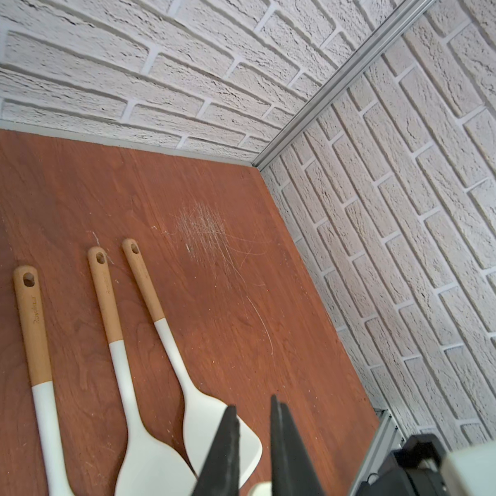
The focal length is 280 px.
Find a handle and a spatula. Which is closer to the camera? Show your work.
Handle: at (25, 274), depth ≈ 31.4 cm
Spatula: at (204, 408), depth ≈ 39.0 cm
Comparison: 31.4 < 39.0
Answer: handle
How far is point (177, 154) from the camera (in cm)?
59.1
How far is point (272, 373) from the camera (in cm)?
51.2
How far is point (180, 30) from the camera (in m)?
0.39
